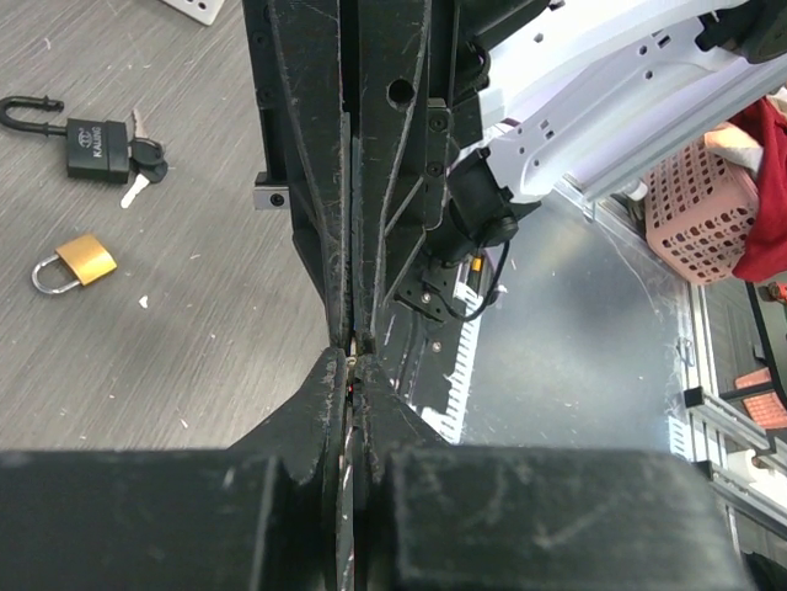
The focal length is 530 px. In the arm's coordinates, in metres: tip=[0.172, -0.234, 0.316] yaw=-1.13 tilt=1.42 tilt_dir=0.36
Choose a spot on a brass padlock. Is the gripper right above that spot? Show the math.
Brass padlock: at (83, 253)
Going straight down, the gripper lands at: (157, 511)
Error right in the picture ≈ -0.094 m
Error up in the picture ≈ 0.184 m
Picture right, in the arm's axes = (cos(yaw), sin(yaw)) = (cos(-1.13), sin(-1.13)) = (0.427, -0.904)
Picture up, in the arm's axes = (-sin(yaw), cos(yaw)) = (0.904, 0.427)
Move = error right × picture right + error up × picture up = -0.094 × (0.427, -0.904) + 0.184 × (0.904, 0.427) = (0.126, 0.164) m
Target = tip + move = (0.172, -0.234) + (0.126, 0.164) = (0.298, -0.070) m
Length of the move = √(0.126² + 0.164²) = 0.207 m
Lined up (within 0.02 m)? 0.207 ≥ 0.02, so no
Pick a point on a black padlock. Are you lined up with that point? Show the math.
Black padlock: at (97, 138)
Going straight down, the gripper lands at: (157, 511)
Error right in the picture ≈ -0.108 m
Error up in the picture ≈ 0.287 m
Picture right, in the arm's axes = (cos(yaw), sin(yaw)) = (cos(-1.13), sin(-1.13)) = (0.427, -0.904)
Picture up, in the arm's axes = (-sin(yaw), cos(yaw)) = (0.904, 0.427)
Move = error right × picture right + error up × picture up = -0.108 × (0.427, -0.904) + 0.287 × (0.904, 0.427) = (0.213, 0.220) m
Target = tip + move = (0.172, -0.234) + (0.213, 0.220) = (0.385, -0.014) m
Length of the move = √(0.213² + 0.220²) = 0.306 m
Lined up (within 0.02 m)? 0.306 ≥ 0.02, so no
